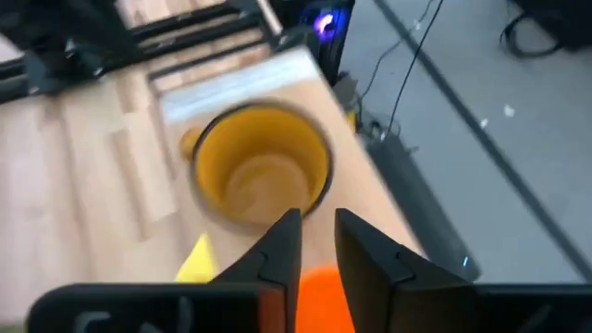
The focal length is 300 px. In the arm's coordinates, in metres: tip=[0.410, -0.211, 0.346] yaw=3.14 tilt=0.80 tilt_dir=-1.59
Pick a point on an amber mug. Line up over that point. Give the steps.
Amber mug: at (264, 176)
Going straight down, the gripper lands at: (298, 288)
Gap right in the picture ≈ -0.037 m
Gap up in the picture ≈ 0.084 m
Picture right, in the arm's axes = (cos(yaw), sin(yaw)) = (cos(3.14), sin(3.14)) = (-1.000, 0.002)
Picture up, in the arm's axes = (-sin(yaw), cos(yaw)) = (-0.002, -1.000)
Move = gap right × picture right + gap up × picture up = -0.037 × (-1.000, 0.002) + 0.084 × (-0.002, -1.000) = (0.037, -0.084) m
New position = tip + move = (0.410, -0.211) + (0.037, -0.084) = (0.447, -0.295) m
Length of the move = √(0.037² + (-0.084)²) = 0.092 m
Lined up already (within 0.02 m)? 0.092 ≥ 0.02, so no
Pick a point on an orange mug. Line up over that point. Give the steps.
Orange mug: at (318, 298)
Going straight down, the gripper lands at: (298, 288)
Gap right in the picture ≈ 0.009 m
Gap up in the picture ≈ -0.021 m
Picture right, in the arm's axes = (cos(yaw), sin(yaw)) = (cos(3.14), sin(3.14)) = (-1.000, 0.002)
Picture up, in the arm's axes = (-sin(yaw), cos(yaw)) = (-0.002, -1.000)
Move = gap right × picture right + gap up × picture up = 0.009 × (-1.000, 0.002) + (-0.021) × (-0.002, -1.000) = (-0.009, 0.021) m
New position = tip + move = (0.410, -0.211) + (-0.009, 0.021) = (0.401, -0.190) m
Length of the move = √((-0.009)² + 0.021²) = 0.023 m
Lined up already (within 0.02 m)? 0.023 ≥ 0.02, so no
